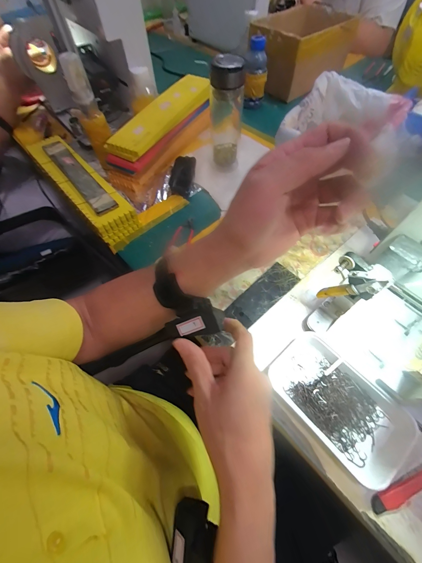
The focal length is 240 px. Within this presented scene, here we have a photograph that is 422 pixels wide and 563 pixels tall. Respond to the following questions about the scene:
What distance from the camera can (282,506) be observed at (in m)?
0.510

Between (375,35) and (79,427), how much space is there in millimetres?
1367

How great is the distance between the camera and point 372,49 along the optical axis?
86.3 centimetres

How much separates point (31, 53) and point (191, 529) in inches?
47.56

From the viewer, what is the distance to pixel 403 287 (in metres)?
0.367

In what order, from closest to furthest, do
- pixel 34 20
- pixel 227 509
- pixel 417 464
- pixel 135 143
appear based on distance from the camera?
1. pixel 227 509
2. pixel 417 464
3. pixel 135 143
4. pixel 34 20

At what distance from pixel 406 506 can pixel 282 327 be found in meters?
0.240

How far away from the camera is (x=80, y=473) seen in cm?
19.9

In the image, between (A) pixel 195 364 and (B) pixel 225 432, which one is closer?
(B) pixel 225 432

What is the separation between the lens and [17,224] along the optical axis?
794 millimetres

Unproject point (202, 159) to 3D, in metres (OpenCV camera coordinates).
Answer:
(-0.021, -0.316, 0.618)

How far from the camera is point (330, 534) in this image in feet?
1.457

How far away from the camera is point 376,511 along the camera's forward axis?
0.273m

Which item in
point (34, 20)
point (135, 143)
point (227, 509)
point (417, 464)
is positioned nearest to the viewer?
point (227, 509)

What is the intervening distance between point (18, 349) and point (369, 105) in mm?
776

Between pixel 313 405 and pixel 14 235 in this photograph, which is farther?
pixel 14 235

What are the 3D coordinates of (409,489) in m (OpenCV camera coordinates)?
(0.231, 0.241, 0.276)

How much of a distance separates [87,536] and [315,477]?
52.6 centimetres

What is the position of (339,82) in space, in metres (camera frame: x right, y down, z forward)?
(0.293, -0.451, 0.540)

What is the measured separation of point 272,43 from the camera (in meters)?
0.720

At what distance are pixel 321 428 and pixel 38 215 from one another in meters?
0.983

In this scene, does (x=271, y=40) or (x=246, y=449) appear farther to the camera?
(x=271, y=40)

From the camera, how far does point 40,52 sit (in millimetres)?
741
